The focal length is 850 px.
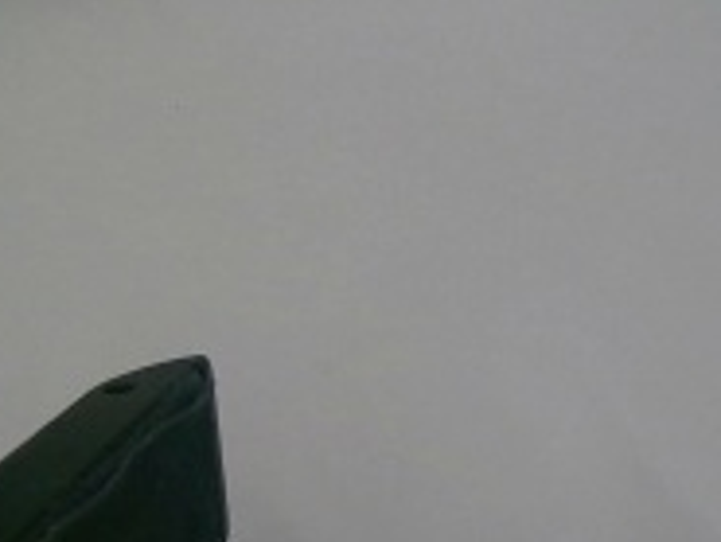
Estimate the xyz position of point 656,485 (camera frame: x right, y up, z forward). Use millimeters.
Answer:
(64, -46, 172)

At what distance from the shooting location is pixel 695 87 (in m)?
0.31

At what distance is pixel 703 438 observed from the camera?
18.3 cm

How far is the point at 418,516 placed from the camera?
160mm

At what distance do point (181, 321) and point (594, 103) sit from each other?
16.8 centimetres

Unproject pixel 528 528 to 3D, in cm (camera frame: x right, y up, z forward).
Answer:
(3.3, -5.1, 16.1)

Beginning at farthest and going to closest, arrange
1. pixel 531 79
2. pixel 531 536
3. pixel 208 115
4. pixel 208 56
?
pixel 531 79 → pixel 208 56 → pixel 208 115 → pixel 531 536

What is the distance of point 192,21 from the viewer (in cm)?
27.8

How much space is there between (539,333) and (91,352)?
9.8cm

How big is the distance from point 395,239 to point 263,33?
3.89 inches

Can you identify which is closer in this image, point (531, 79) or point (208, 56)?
point (208, 56)

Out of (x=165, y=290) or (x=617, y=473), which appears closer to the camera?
(x=617, y=473)

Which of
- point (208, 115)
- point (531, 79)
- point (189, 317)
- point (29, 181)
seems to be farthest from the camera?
point (531, 79)

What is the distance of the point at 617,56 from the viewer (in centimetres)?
31.6

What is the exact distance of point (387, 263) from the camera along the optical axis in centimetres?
21.1

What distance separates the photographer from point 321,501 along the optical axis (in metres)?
0.16

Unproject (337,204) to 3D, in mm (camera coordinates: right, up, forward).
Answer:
(-5, 17, 224)

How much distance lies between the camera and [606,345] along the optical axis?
201 mm

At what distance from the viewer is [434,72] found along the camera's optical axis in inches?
11.08

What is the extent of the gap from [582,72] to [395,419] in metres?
0.18

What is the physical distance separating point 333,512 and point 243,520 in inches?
0.63

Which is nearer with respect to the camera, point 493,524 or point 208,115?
point 493,524
